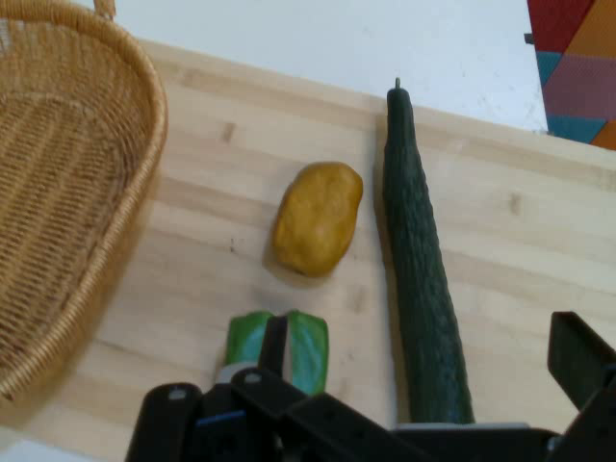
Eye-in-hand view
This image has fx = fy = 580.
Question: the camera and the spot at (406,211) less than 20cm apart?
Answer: No.

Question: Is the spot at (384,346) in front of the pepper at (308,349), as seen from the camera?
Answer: No.

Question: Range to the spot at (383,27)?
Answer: 58.6cm.

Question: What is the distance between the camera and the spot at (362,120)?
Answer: 51.6cm.

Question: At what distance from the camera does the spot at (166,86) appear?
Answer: 52.5cm.

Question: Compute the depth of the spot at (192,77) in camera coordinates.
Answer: 53.2cm.

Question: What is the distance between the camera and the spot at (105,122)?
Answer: 48.7cm.

